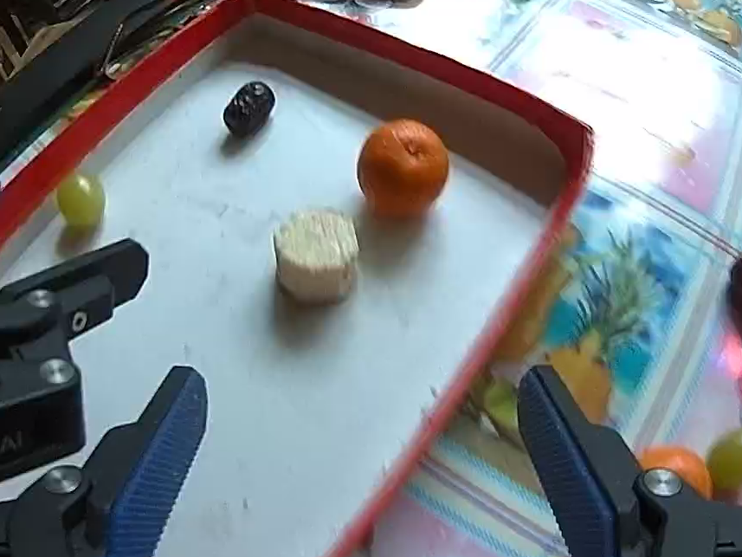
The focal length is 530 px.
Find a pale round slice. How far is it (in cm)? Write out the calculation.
Pixel: (316, 255)
Edges: (312, 209), (322, 305)
Span in pixels = √((322 − 312)² + (305 − 209)²) = 97 px
Real span ≈ 3.5 cm
Distance from the camera = focal length × real span / span in pixels = 530 × 3.5 / 97 = 19.1 cm
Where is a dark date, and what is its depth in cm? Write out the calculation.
Pixel: (249, 107)
Edges: (231, 137), (267, 83)
Span in pixels = √((267 − 231)² + (137 − 83)²) = 65 px
Real span ≈ 3.0 cm
Distance from the camera = focal length × real span / span in pixels = 530 × 3.0 / 65 = 24.5 cm
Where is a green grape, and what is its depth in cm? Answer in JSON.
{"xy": [80, 200], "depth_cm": 21.0}
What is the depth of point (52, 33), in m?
0.78
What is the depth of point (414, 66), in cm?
23.7
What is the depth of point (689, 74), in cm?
25.9
